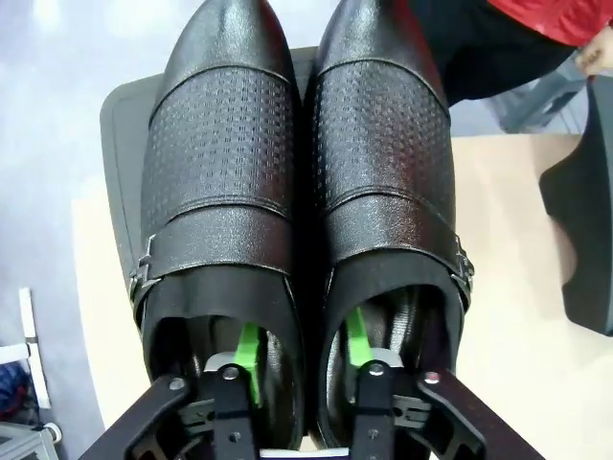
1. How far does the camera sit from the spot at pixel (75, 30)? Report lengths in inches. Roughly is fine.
51 inches
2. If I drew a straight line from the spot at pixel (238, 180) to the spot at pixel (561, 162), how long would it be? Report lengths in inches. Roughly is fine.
13 inches
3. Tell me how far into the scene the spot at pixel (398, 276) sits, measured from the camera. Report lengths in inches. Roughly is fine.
4 inches
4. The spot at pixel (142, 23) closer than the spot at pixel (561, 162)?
no
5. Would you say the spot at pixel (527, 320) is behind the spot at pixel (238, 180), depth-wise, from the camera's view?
yes
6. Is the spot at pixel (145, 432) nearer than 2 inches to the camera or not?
no
